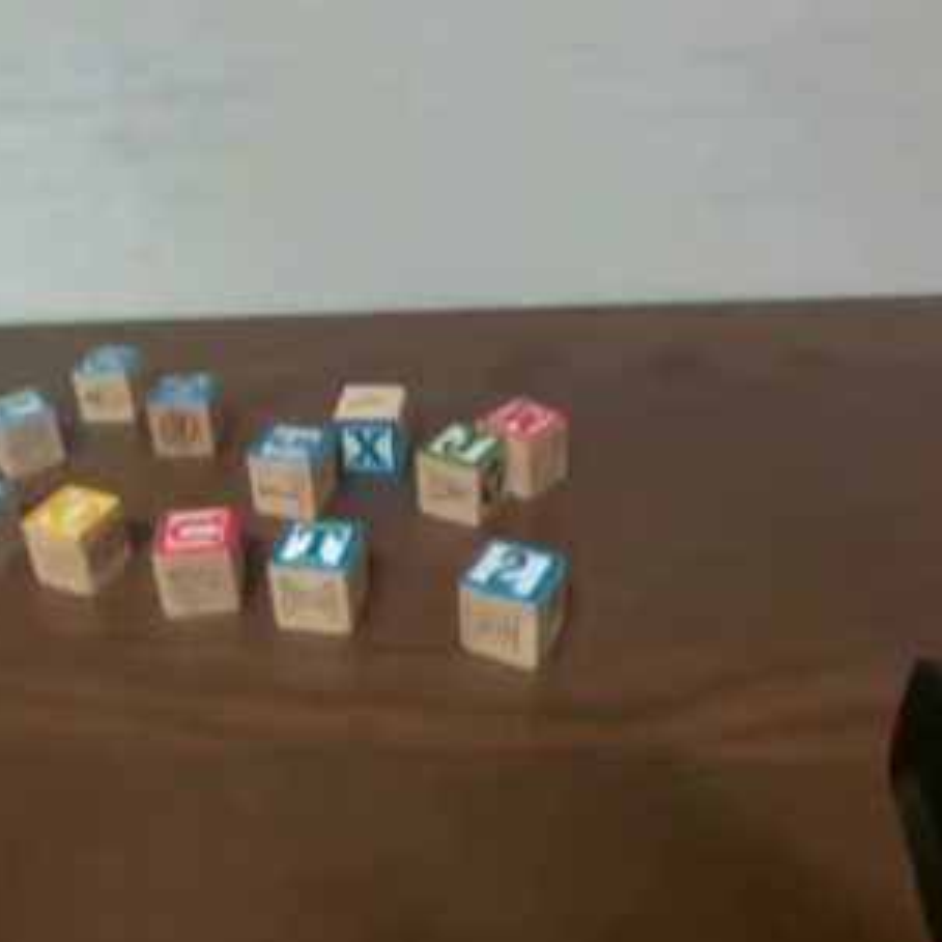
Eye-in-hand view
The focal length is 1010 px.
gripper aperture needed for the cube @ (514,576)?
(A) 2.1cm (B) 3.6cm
B
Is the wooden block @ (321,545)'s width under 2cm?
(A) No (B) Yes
A
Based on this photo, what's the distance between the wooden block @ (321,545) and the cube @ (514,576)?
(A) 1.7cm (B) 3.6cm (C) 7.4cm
C
